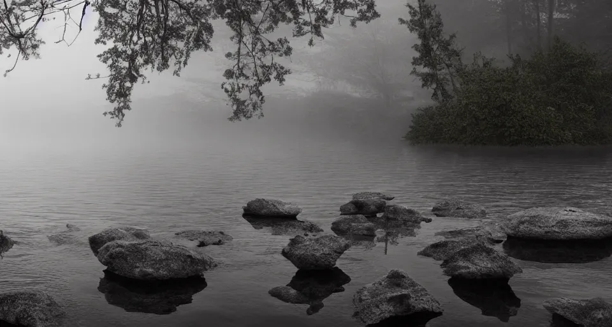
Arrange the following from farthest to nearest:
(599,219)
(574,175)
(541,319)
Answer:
(574,175) > (599,219) > (541,319)

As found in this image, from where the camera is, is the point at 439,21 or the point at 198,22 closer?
the point at 198,22

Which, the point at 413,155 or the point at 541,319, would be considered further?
the point at 413,155

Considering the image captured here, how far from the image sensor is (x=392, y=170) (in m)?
42.1

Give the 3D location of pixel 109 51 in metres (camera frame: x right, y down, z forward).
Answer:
(-8.13, -4.63, 22.80)

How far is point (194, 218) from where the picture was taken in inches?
922

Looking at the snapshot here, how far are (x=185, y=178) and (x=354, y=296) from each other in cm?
2874

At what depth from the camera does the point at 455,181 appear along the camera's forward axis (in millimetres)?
35062

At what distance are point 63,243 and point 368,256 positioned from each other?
33.8 ft

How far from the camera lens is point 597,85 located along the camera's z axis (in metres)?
62.9

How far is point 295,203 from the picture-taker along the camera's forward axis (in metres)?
25.9

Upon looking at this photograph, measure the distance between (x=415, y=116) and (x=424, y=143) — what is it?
891 cm

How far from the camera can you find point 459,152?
5756 cm

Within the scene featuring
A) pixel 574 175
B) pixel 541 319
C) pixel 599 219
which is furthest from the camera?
pixel 574 175

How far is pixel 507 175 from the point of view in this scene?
122ft

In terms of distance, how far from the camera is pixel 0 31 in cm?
2238

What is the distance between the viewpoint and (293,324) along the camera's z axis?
11.8 metres

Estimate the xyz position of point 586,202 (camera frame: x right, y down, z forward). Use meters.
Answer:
(12.99, 1.81, 25.50)

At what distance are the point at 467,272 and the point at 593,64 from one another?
56775 mm

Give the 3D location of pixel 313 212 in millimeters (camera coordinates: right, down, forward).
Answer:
(355, 2199, 24531)

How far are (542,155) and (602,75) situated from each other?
19449mm

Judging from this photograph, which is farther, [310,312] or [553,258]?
[553,258]

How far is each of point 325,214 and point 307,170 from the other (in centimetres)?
2008
